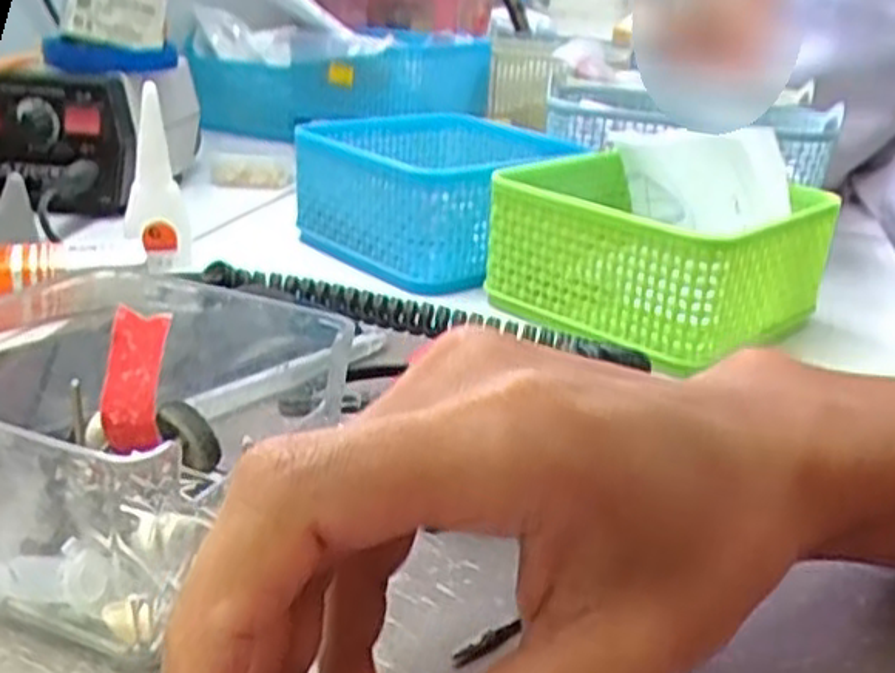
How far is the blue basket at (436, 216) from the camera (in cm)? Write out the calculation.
Opposite edges: (295, 150), (584, 150)
Real size ≈ 16.5 cm
Size in pixels = 584 − 295 = 289 px
Focal length ≈ 960 px
Distance = focal length × real size / size in pixels = 960 × 16.5 / 289 = 54.8 cm
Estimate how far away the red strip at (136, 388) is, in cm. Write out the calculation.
Opposite edges: (139, 313), (127, 454)
Real size ≈ 4.2 cm
Size in pixels = √((139 − 127)² + (454 − 313)²) = 142 px
Distance = focal length × real size / size in pixels = 960 × 4.2 / 142 = 28.4 cm
